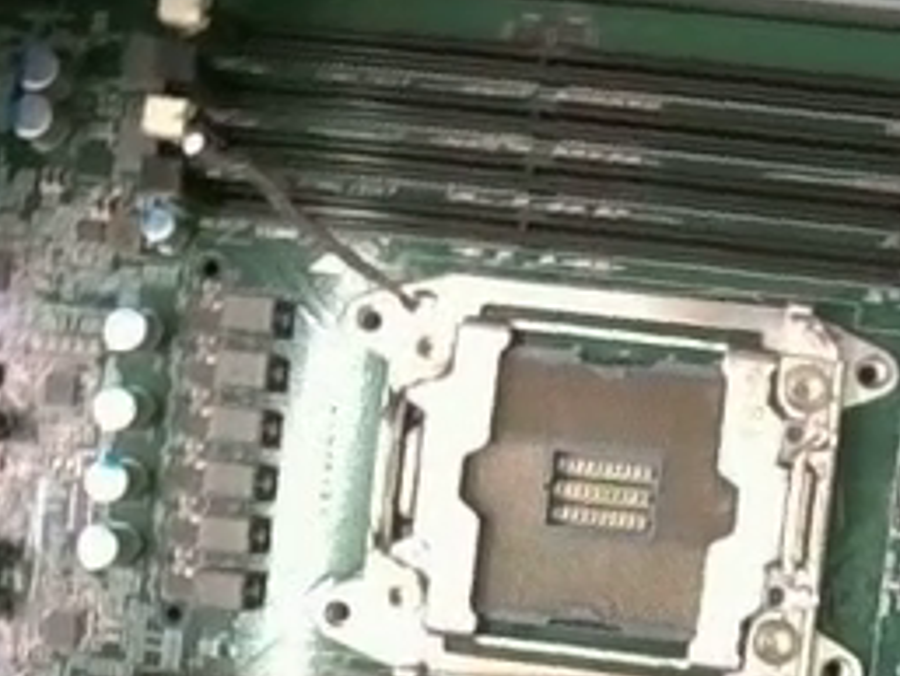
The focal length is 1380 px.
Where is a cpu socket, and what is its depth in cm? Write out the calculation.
Location: (600, 502)
Edge pixels: (380, 470), (826, 518)
Span in pixels = √((826 − 380)² + (518 − 470)²) = 449 px
True span ≈ 8.3 cm
Distance = focal length × true span ÷ span in pixels = 1380 × 8.3 ÷ 449 = 25.5 cm
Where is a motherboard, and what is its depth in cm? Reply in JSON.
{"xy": [492, 481], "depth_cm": 25.8}
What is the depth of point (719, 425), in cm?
25.5
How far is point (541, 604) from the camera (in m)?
0.258
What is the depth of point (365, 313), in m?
0.262
